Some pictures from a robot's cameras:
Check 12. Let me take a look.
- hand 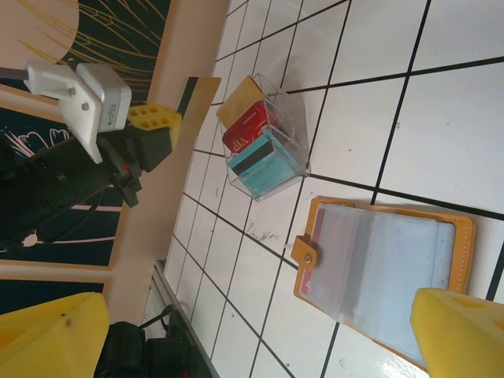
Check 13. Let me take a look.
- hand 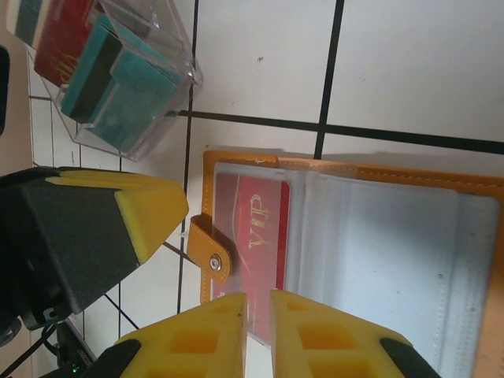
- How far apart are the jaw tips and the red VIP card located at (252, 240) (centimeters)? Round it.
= 7
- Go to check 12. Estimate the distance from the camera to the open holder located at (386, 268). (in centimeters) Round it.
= 23
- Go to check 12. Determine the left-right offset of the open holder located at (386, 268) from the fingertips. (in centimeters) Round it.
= right: 10
